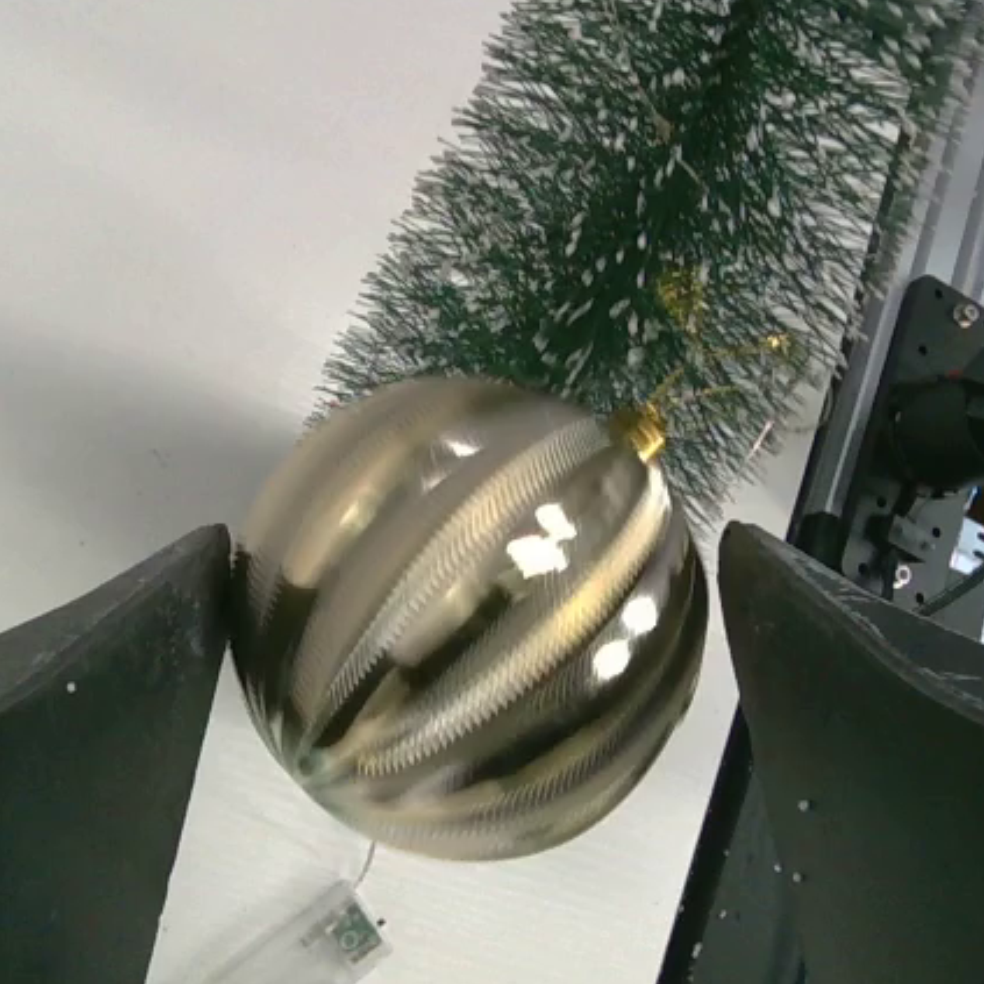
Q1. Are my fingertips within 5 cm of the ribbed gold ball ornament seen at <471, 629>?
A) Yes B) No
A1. A

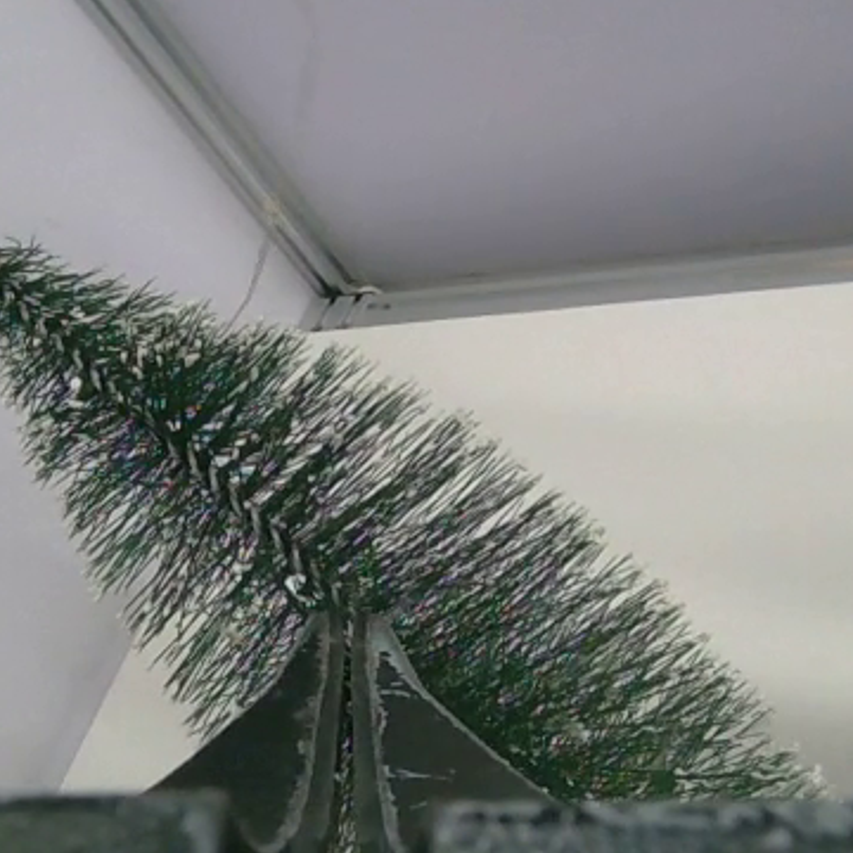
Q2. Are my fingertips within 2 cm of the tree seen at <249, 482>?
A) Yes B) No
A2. B

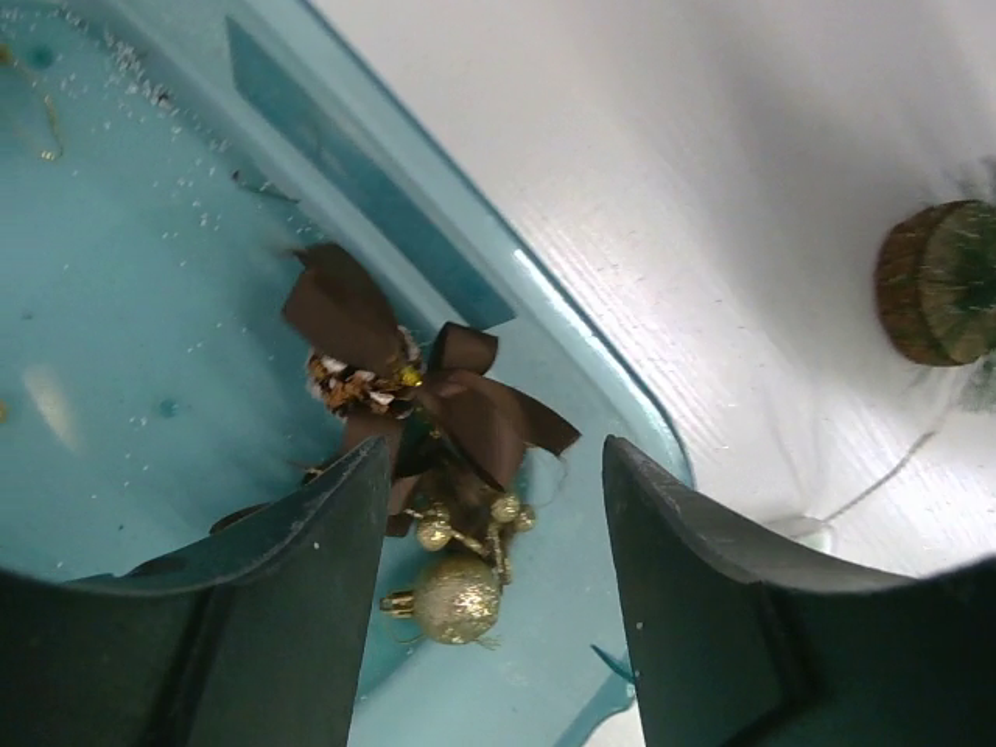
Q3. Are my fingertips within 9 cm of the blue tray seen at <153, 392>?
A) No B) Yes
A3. A

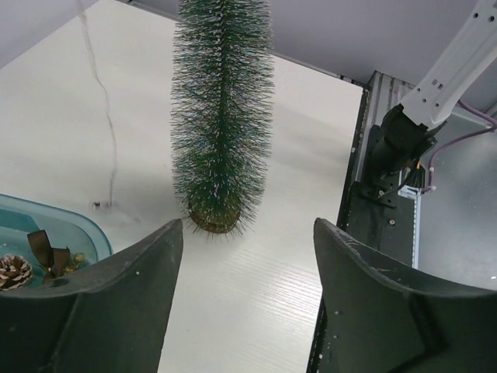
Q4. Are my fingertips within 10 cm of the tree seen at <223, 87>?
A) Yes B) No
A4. B

